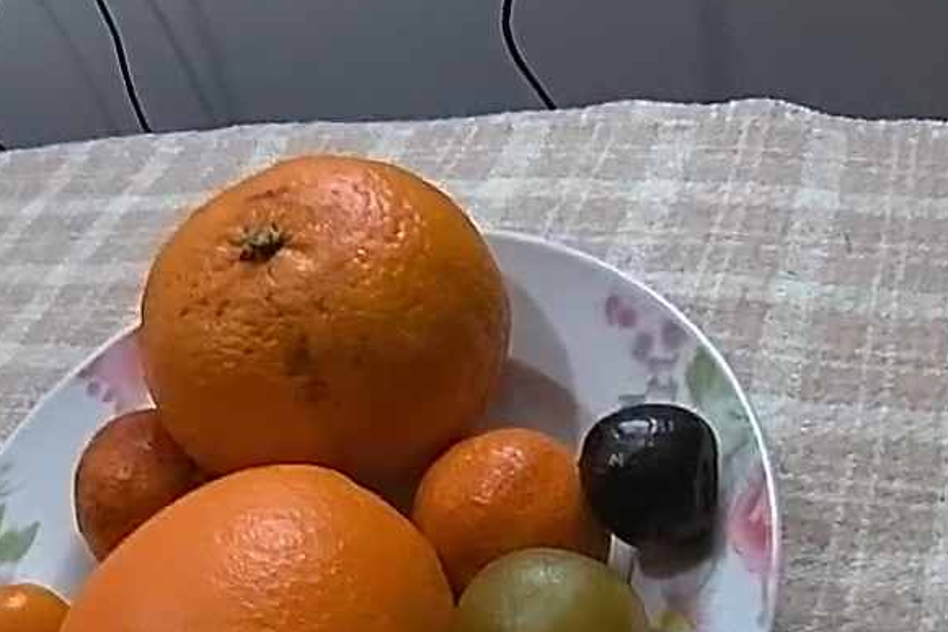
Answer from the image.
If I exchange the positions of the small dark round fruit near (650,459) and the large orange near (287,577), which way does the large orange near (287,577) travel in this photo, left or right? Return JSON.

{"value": "right"}

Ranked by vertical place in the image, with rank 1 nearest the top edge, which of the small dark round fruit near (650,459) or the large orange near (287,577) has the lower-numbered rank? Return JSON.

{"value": "the small dark round fruit"}

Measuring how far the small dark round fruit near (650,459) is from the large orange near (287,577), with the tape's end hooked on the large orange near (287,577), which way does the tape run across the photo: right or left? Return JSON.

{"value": "right"}

